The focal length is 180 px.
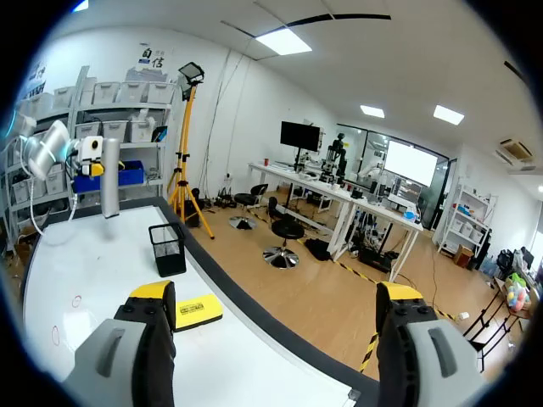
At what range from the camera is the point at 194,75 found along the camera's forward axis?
1.260 meters

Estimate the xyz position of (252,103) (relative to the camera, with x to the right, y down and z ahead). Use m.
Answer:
(-0.414, -1.860, 2.779)

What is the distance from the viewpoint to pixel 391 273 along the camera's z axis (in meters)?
1.674

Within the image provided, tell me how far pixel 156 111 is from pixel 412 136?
233.64 inches

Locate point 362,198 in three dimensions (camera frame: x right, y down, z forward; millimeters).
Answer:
(951, -96, 1795)

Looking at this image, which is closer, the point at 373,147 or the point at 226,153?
the point at 226,153

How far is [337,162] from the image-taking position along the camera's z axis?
4.023 metres

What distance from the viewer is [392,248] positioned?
2.410 m

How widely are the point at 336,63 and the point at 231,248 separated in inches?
123.90

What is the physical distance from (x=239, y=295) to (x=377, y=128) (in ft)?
19.333

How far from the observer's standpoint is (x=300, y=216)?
2.802 m

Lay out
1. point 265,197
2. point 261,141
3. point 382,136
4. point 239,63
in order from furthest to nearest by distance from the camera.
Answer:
point 382,136 → point 265,197 → point 261,141 → point 239,63

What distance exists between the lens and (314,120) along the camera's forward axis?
4.295 meters

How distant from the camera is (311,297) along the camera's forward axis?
52.80 inches

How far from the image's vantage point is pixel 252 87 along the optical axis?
8.676 feet

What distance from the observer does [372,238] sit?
2.389m

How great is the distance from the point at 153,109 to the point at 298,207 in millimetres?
2880

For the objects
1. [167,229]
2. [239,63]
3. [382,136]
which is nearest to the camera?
[167,229]

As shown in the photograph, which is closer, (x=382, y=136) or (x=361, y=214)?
(x=361, y=214)

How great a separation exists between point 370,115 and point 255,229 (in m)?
4.346

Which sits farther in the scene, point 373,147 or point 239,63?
point 373,147

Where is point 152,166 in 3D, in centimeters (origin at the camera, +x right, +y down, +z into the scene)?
(-161.8, -53.7, 189.9)

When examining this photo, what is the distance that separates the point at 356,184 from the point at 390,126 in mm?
3037
